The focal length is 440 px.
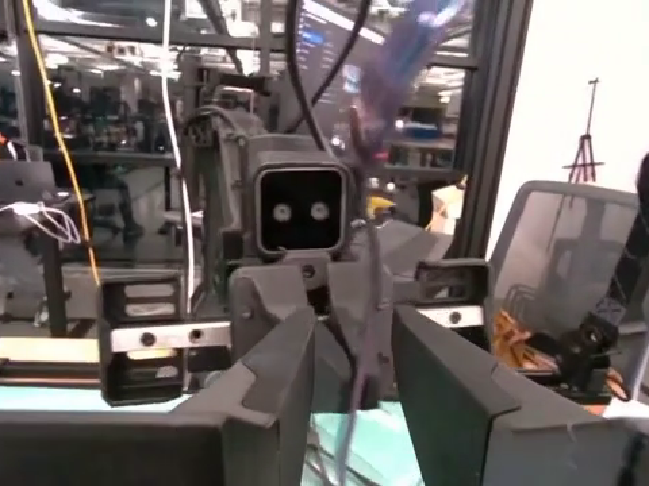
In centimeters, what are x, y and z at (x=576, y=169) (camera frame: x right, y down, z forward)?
(190.9, -55.8, 335.8)

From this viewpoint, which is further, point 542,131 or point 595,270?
point 542,131

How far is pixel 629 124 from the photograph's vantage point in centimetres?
318.7

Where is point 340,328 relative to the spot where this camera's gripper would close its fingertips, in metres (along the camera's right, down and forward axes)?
(-0.002, 0.009, 0.038)

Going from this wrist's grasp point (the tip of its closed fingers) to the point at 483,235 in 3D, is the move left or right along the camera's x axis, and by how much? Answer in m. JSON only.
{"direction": "right", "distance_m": 0.211}

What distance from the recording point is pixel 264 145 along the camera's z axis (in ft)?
0.893

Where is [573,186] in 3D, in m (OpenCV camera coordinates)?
(0.692, -0.156, 1.231)

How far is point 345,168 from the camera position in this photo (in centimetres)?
21.3

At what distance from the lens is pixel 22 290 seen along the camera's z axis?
276.4cm

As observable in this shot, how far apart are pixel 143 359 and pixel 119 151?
3.673 m

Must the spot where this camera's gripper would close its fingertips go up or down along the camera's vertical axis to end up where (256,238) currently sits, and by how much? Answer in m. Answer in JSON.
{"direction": "up", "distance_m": 0.022}

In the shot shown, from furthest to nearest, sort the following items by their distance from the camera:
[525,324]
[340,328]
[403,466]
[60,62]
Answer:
[60,62]
[525,324]
[403,466]
[340,328]

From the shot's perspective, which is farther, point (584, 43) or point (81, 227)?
point (584, 43)

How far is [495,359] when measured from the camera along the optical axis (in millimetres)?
74

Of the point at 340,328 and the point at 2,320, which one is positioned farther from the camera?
the point at 2,320

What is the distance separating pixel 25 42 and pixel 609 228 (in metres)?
3.446

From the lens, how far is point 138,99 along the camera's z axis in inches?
132.76

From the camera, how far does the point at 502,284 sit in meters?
1.341

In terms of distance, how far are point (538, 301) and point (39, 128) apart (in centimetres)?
324.1

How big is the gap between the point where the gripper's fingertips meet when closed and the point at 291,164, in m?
0.116

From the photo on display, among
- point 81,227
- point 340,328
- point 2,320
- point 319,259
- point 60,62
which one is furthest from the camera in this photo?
point 60,62

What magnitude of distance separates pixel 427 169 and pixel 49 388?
364.6 centimetres

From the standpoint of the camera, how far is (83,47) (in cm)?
317.7

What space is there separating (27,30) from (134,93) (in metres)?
0.766

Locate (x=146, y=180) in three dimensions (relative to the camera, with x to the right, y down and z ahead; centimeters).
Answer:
(-148.0, -52.2, 359.2)

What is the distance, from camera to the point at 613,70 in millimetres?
3196

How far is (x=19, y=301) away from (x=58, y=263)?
89.1 cm
